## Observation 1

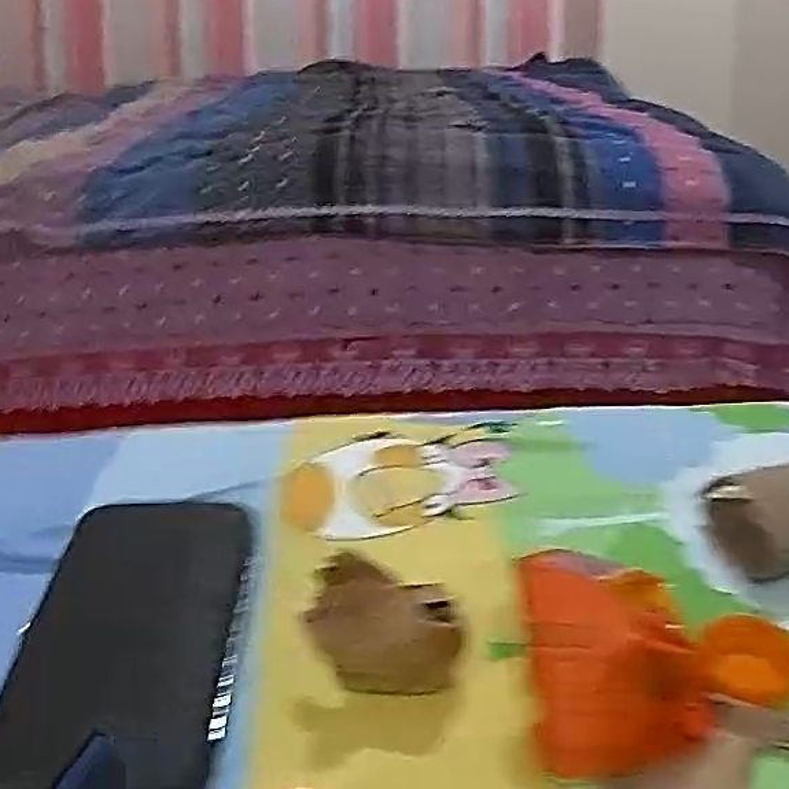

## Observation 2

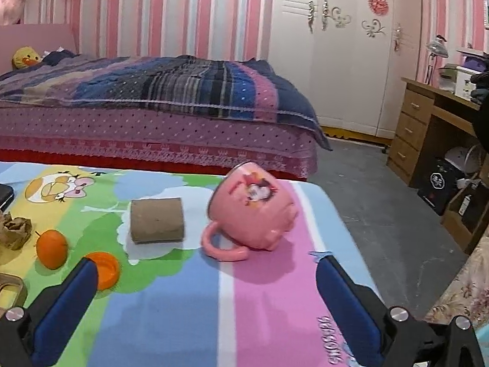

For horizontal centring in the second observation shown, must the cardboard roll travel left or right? right
